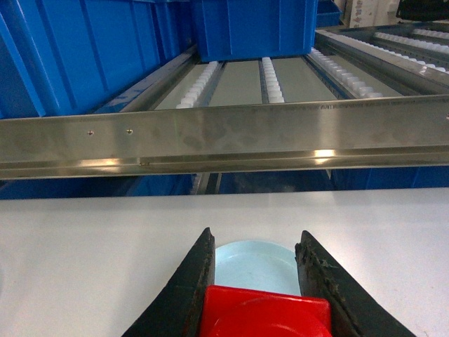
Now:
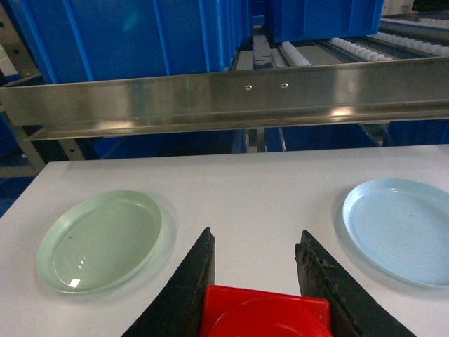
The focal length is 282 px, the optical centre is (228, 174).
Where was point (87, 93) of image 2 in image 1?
out of view
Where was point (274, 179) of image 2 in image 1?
[133, 227]
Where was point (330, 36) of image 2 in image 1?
[261, 56]
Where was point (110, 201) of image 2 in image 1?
out of view
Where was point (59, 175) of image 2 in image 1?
out of view
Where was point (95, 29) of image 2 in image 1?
out of view
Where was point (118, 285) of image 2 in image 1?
out of view
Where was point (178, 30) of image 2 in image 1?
out of view
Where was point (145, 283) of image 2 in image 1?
out of view
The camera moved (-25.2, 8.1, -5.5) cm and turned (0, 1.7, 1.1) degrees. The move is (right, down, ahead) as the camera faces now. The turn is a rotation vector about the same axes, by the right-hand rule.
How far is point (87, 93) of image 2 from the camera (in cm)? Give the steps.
Match in image 1: out of view, so can't triangulate
Depth by eye ≈ 46.3 cm
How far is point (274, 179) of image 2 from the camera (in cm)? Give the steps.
Match in image 1: (133, 227)
Lens distortion: small
With the camera's turn undone = (133, 227) rotated by (0, -1.7, -1.1) degrees = (125, 229)
Shift in x = 125 − 274 = -149 px
Pixels from centre = 125 − 228 = -103 px
Depth = (focal length × move right − pixels from centre × move ahead) ÷ shift = (282 × (-25.2) − (-103) × (-5.5)) ÷ (-149) = (-7106.4 − 566.5) ÷ (-149) = -7672.9 ÷ (-149) = 51.5 cm
